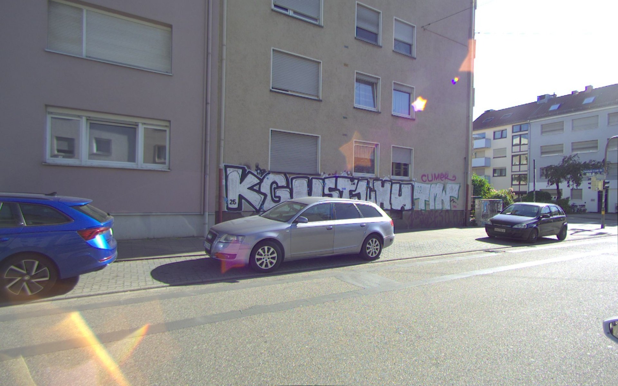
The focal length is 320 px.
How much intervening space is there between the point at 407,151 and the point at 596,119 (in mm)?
37993

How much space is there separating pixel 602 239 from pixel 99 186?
17483 millimetres

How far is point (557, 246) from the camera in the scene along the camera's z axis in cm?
1011

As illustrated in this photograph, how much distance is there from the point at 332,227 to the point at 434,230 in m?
7.90

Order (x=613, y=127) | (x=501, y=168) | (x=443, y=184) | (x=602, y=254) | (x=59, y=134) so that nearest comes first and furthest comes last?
(x=602, y=254) < (x=59, y=134) < (x=443, y=184) < (x=613, y=127) < (x=501, y=168)

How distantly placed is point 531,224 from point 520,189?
3924 cm

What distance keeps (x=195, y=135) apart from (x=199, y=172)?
111 cm

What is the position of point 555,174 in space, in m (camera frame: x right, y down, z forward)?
(25.87, -2.16, 33.65)

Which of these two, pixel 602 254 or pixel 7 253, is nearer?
pixel 7 253

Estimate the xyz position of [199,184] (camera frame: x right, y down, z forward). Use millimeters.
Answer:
(-3507, -331, 9909)

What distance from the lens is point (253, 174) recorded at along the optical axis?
10.8 m

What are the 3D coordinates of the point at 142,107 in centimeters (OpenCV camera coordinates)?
(-486, -242, 910)

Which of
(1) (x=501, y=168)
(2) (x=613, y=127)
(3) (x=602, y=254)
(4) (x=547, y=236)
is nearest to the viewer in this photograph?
(3) (x=602, y=254)

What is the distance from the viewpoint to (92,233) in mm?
5120

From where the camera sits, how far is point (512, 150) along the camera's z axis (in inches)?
1815

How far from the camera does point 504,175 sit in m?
47.1

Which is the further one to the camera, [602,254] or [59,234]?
[602,254]

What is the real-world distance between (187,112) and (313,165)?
15.8ft

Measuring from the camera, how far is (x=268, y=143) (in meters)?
11.2

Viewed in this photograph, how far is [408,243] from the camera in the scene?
10261 mm

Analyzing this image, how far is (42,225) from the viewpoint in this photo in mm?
4701

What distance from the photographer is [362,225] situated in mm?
7709

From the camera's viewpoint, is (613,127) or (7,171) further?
(613,127)
